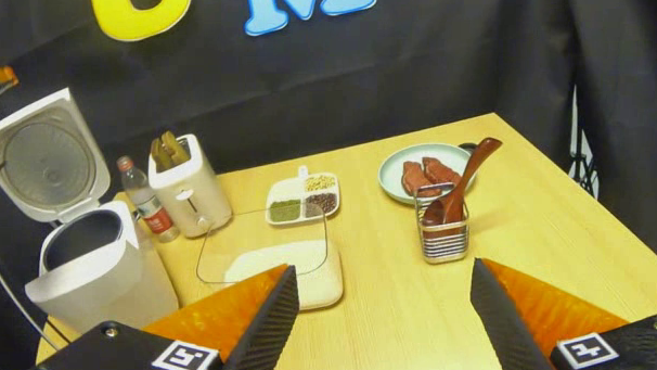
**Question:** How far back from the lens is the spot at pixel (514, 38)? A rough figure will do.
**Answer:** 0.78 m

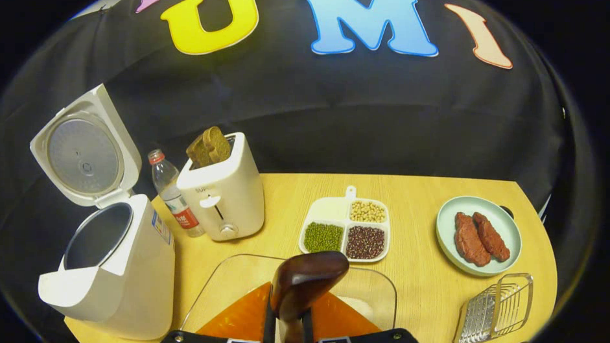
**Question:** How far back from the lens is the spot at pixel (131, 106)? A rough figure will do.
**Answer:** 0.52 m

